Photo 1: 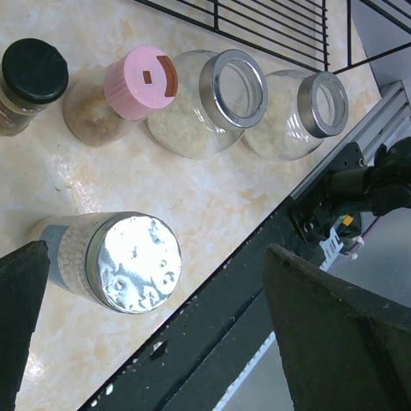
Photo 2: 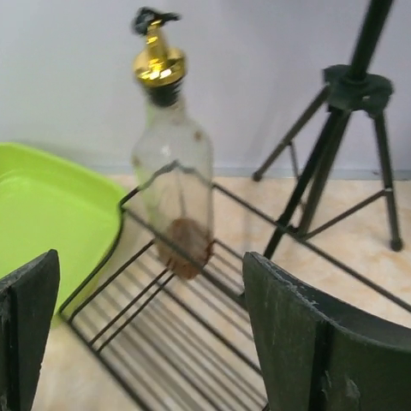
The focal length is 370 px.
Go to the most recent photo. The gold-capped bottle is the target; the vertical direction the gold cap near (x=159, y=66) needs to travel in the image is down.
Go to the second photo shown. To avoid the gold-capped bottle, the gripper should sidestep left.
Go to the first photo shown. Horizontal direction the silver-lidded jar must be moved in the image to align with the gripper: right.
